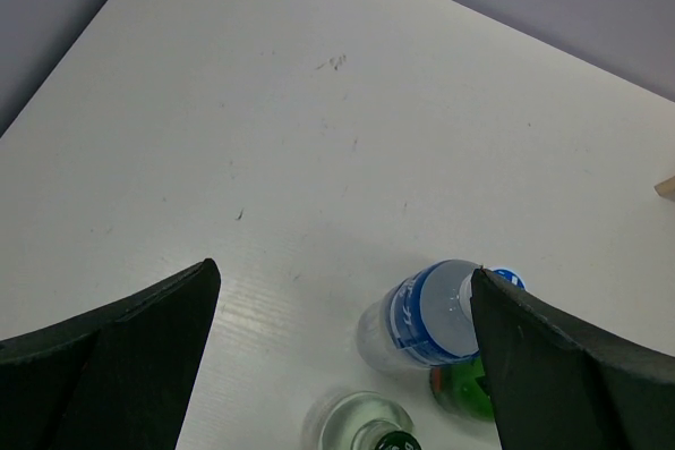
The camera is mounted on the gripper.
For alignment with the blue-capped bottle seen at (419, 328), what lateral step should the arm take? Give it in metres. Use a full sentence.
With respect to the gripper tips, the lateral displacement of the blue-capped bottle seen at (419, 328) is 0.040 metres to the right.
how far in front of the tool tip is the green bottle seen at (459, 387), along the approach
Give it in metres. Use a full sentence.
Moving straight along its axis, the tool tip reaches the level of the green bottle seen at (459, 387) after 0.040 metres.
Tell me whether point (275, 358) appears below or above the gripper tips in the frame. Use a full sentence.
In the frame, point (275, 358) is below the gripper tips.
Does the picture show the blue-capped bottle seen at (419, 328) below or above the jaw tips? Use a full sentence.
The blue-capped bottle seen at (419, 328) appears below the jaw tips in the picture.
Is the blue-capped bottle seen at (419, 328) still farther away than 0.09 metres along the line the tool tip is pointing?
nope
